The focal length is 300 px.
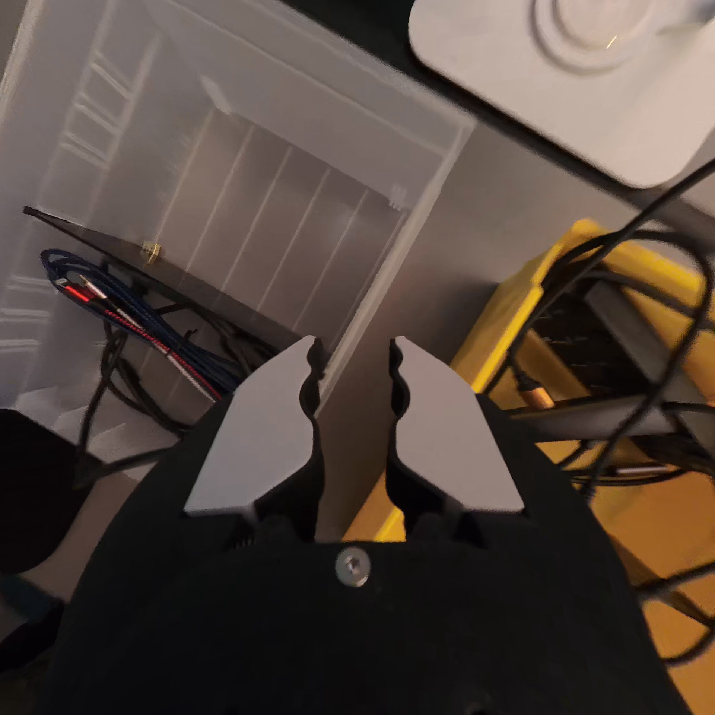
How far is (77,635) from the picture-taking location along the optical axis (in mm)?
46

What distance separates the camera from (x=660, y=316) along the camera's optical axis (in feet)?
0.528

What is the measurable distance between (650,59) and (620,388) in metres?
0.232

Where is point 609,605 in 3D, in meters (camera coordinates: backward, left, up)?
(-0.049, -0.041, -0.040)

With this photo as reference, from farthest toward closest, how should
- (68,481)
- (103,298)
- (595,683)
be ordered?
(68,481)
(103,298)
(595,683)

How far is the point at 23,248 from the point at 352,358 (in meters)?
0.221

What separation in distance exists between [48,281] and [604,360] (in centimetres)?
35.6

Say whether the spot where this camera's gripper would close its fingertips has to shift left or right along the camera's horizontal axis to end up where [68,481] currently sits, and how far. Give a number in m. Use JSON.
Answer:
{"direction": "left", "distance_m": 0.259}

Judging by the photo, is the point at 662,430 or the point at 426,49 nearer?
the point at 662,430

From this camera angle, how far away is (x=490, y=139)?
0.226 m

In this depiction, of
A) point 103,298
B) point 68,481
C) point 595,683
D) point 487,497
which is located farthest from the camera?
point 68,481

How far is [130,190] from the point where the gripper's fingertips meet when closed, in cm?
21.4

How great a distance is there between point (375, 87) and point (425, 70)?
0.422 feet

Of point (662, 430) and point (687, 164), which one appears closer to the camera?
point (662, 430)

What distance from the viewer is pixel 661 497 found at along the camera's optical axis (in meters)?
0.227

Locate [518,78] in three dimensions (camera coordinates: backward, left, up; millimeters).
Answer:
(-217, -117, 201)

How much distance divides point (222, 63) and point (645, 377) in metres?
0.309

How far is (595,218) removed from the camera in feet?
0.743

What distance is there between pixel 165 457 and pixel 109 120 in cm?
23.2

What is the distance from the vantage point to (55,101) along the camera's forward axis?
16.2 cm

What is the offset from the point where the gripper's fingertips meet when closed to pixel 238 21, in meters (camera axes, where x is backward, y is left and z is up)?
(-0.006, 0.058, 0.162)

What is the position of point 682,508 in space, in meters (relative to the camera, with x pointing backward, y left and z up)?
(-0.213, -0.230, -0.107)

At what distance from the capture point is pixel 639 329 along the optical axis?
0.508 feet

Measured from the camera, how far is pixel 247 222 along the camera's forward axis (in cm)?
24.6

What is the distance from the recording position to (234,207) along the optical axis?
246mm

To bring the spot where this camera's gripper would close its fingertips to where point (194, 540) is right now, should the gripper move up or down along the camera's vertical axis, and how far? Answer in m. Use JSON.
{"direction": "down", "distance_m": 0.042}
